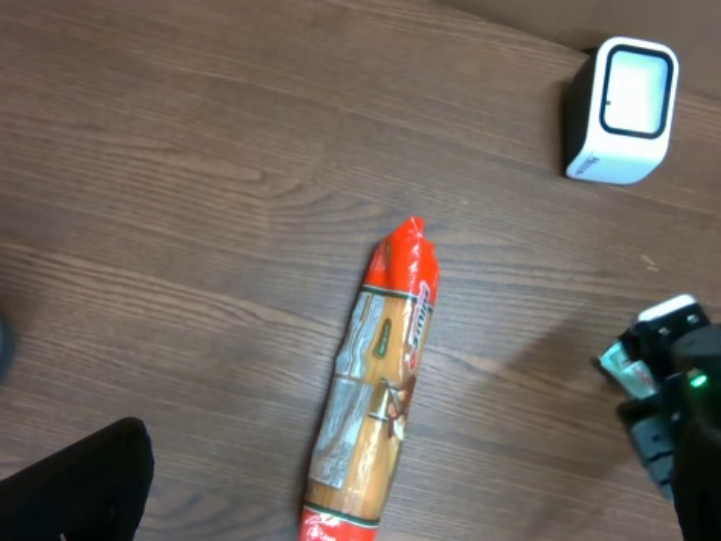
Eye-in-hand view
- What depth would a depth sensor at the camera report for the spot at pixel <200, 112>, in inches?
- Approx. 19.2 inches
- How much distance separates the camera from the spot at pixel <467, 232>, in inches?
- Approx. 19.2 inches
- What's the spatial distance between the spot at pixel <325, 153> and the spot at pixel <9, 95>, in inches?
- Approx. 11.2 inches
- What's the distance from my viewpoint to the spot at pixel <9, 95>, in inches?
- Approx. 18.7 inches
